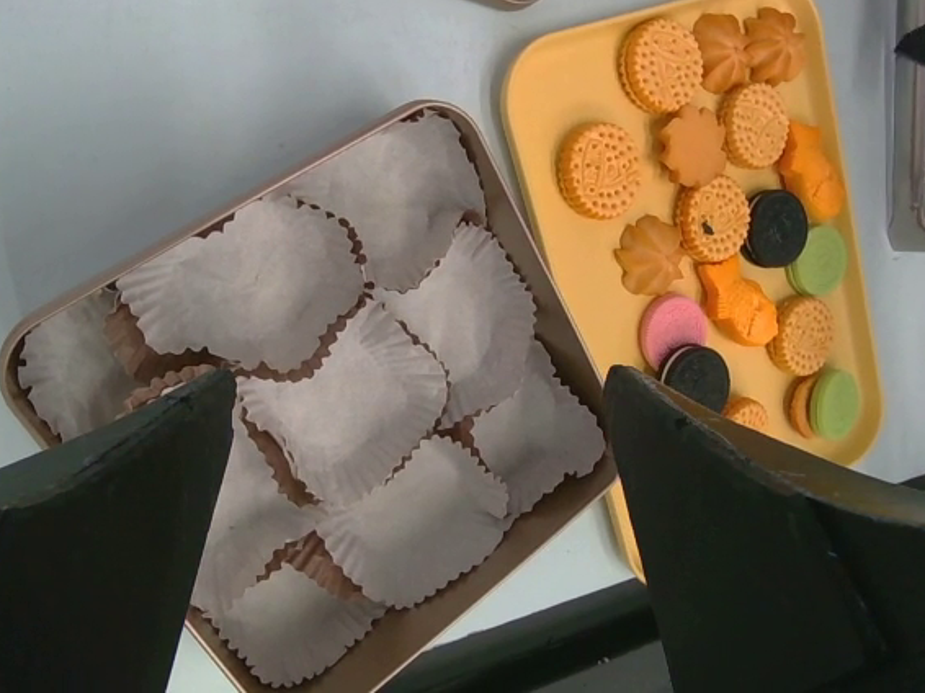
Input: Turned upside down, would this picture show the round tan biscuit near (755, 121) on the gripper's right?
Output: No
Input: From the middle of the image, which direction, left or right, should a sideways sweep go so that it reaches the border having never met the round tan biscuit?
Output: Left
